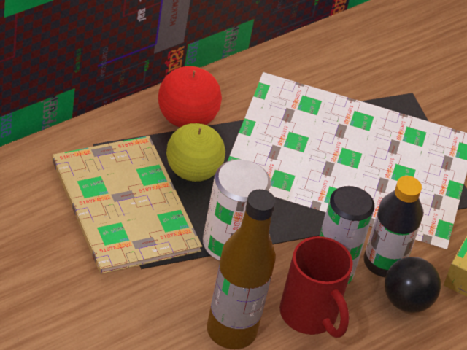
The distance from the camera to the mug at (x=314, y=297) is 1.86 m.
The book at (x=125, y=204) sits 1.99 m from the camera.
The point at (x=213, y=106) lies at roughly 2.07 m from the camera.
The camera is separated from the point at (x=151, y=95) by 2.14 m.
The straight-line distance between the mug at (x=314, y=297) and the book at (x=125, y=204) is 0.28 m.
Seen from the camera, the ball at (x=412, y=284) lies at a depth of 1.91 m.
